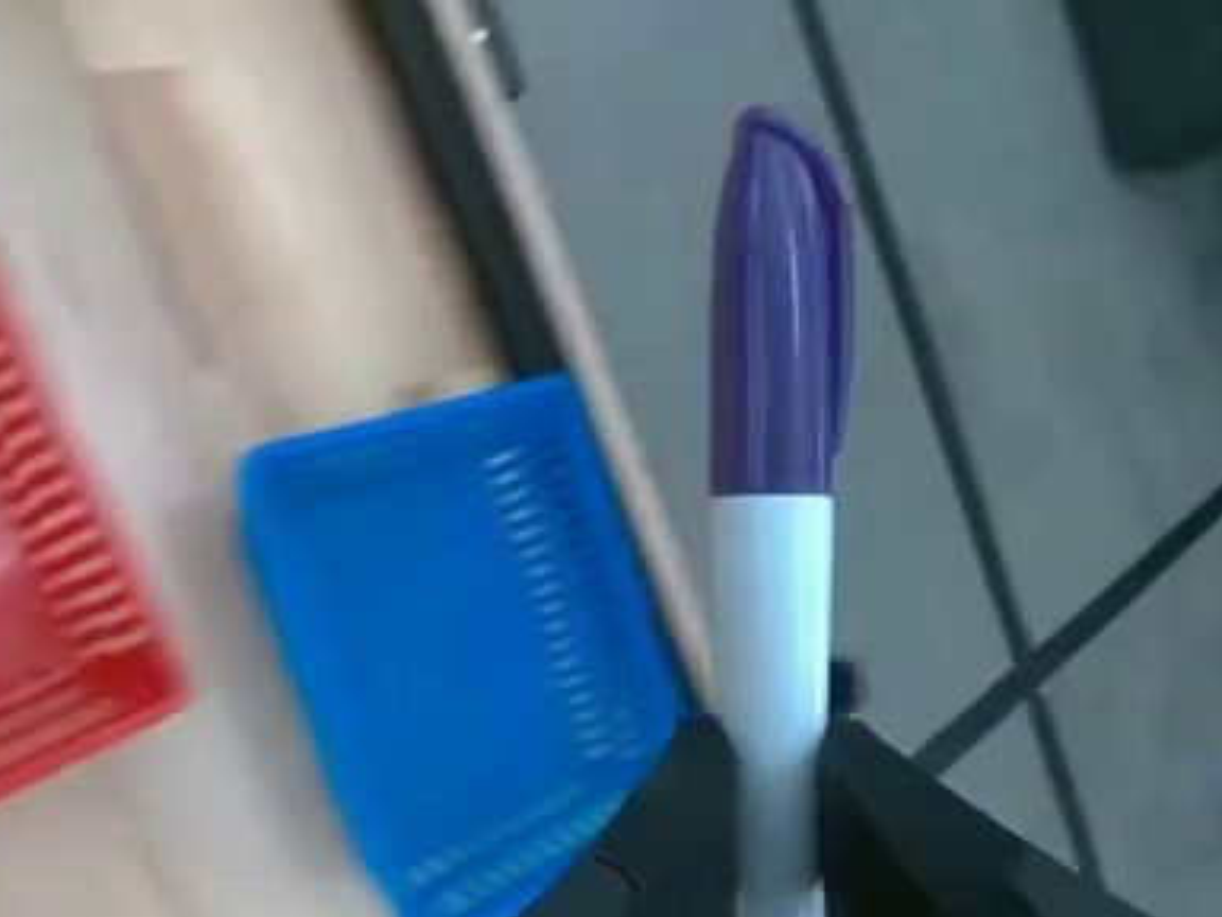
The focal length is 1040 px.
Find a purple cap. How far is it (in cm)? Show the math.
Location: (781, 224)
Edge pixels: (713, 301), (850, 304)
Apparent span = sqrt((850 - 713)^2 + (304 - 301)^2) = 137 px
Physical span ≈ 1.4 cm
Depth = focal length * physical span / apparent span = 1040 * 1.4 / 137 = 10.6 cm
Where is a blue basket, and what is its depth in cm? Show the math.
Location: (456, 590)
Edge pixels: (310, 718), (647, 592)
Apparent span = sqrt((647 - 310)^2 + (718 - 592)^2) = 360 px
Physical span ≈ 11.3 cm
Depth = focal length * physical span / apparent span = 1040 * 11.3 / 360 = 32.6 cm
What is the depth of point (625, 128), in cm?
152.4
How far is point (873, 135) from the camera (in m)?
1.869
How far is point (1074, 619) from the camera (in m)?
2.128
